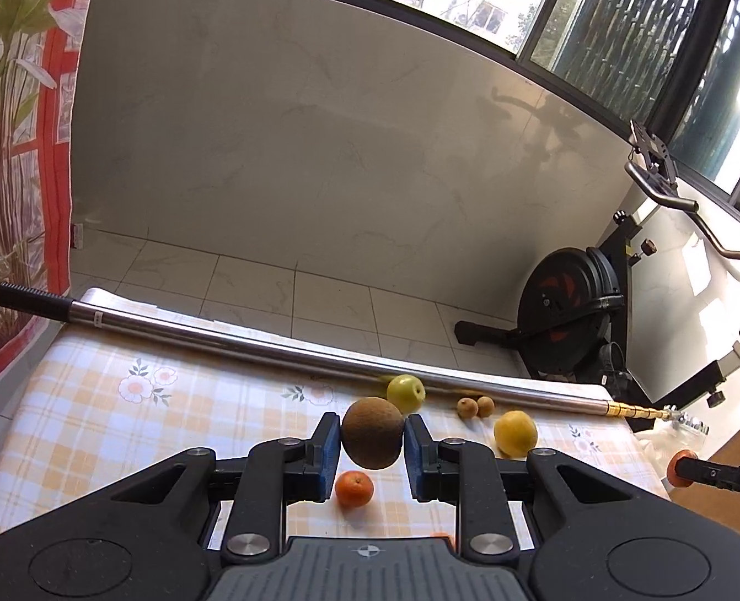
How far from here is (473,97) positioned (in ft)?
4.052

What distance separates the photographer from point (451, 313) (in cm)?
170.9

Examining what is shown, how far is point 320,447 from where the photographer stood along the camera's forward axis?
0.355ft

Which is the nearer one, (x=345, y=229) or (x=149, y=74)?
(x=149, y=74)

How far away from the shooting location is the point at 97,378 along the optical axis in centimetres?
37.7

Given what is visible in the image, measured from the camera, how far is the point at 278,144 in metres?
1.273

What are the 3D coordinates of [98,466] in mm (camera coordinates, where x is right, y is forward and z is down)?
(-256, 303, 151)

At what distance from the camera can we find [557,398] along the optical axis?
0.605 metres

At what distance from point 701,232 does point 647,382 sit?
0.576 m

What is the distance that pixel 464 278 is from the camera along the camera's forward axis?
1.672 m

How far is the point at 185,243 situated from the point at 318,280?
53.4 centimetres

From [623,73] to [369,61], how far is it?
3.758 feet

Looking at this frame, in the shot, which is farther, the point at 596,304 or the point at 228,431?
the point at 596,304

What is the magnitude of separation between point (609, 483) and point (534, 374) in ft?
5.031

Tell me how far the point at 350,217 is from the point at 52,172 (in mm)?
1017

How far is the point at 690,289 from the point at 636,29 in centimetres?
114.9

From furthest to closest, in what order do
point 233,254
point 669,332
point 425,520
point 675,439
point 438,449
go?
point 233,254
point 669,332
point 675,439
point 425,520
point 438,449

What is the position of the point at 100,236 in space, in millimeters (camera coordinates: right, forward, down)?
(-1024, 1315, -261)

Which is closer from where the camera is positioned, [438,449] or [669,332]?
[438,449]

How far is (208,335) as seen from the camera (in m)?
0.464

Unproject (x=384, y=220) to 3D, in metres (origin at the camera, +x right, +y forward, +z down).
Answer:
(0.053, 1.484, -0.291)

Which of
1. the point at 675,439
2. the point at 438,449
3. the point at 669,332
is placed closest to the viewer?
the point at 438,449

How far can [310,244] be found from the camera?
1.510 meters
